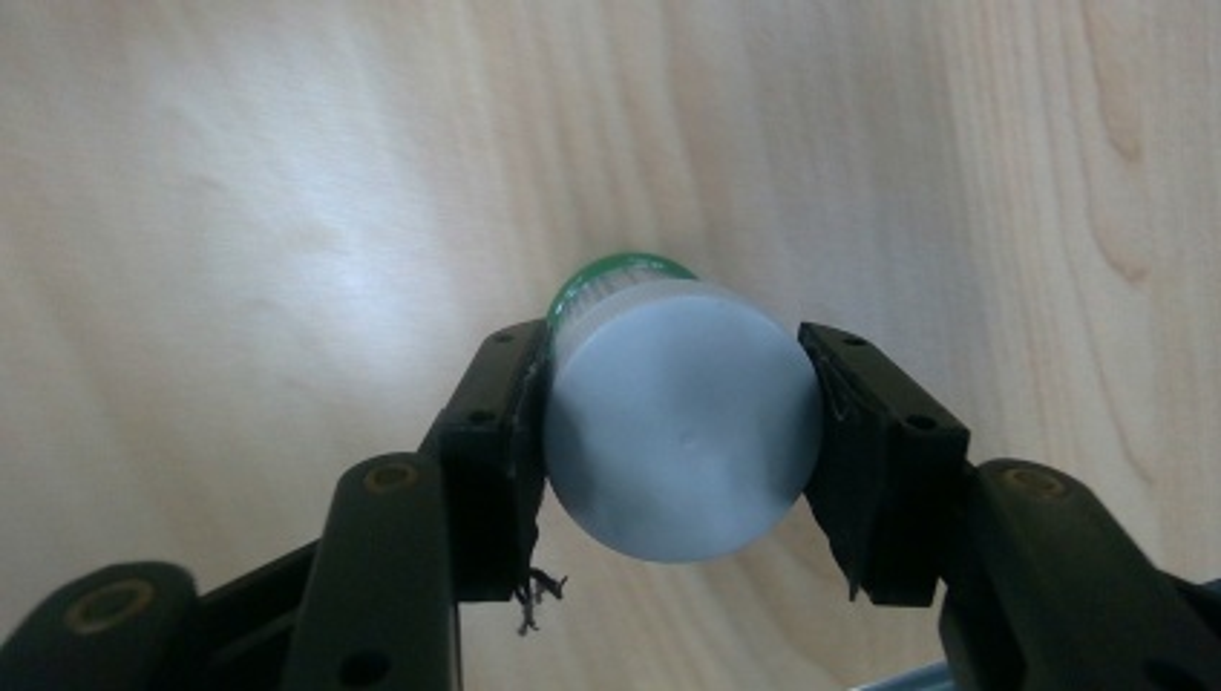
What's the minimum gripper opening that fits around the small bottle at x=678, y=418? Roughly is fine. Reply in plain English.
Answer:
For the small bottle at x=678, y=418, the width is 4 cm.
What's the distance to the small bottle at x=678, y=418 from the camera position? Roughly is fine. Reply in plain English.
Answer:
The small bottle at x=678, y=418 is at a depth of 9 cm.
